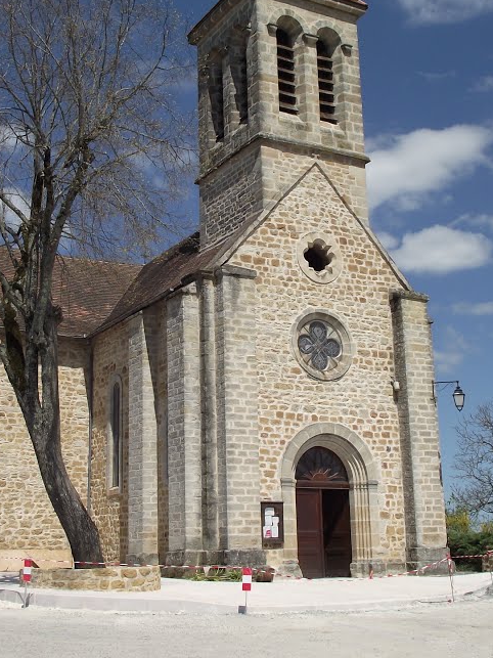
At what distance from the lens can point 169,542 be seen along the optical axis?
17.5 m

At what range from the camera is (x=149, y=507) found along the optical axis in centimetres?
1845

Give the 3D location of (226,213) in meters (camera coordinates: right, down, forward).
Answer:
(-0.47, -2.72, 20.95)

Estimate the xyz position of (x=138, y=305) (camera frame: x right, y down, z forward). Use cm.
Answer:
(-255, -56, 2105)

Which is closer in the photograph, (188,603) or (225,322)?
(188,603)

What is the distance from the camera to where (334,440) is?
18710 mm

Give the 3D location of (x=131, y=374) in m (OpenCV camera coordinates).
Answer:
(-2.53, 0.99, 19.68)

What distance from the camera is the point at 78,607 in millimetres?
11946

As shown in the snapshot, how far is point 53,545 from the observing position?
21360 millimetres

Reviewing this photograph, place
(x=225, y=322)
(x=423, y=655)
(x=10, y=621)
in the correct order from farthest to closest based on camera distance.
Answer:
(x=225, y=322), (x=10, y=621), (x=423, y=655)

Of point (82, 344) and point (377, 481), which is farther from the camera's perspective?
point (82, 344)

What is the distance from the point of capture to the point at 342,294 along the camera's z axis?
64.2 ft

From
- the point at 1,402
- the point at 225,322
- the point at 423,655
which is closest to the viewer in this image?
the point at 423,655

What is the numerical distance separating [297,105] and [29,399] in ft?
32.2

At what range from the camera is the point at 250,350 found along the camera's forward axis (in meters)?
17.6

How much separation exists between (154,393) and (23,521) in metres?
4.85

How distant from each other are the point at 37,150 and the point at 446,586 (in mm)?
9986

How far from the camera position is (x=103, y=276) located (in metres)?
26.6

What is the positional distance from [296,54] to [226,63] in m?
1.86

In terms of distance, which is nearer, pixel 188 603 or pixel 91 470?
pixel 188 603

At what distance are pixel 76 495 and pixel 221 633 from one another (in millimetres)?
6412

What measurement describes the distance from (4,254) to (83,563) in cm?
1330

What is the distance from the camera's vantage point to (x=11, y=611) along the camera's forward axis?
11.7 m
